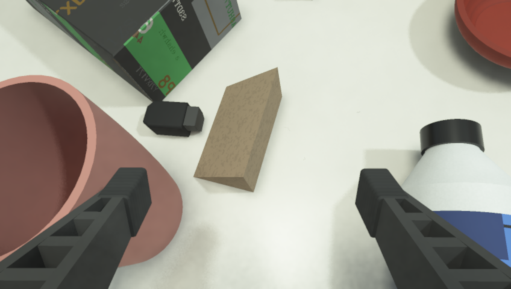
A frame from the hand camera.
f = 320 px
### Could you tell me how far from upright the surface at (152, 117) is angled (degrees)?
89

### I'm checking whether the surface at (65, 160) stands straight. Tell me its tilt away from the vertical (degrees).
4

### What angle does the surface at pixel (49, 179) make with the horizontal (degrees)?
86

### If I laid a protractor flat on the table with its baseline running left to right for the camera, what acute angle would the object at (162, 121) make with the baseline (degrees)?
8

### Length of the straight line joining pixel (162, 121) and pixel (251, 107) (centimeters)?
7

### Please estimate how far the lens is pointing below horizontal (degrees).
66

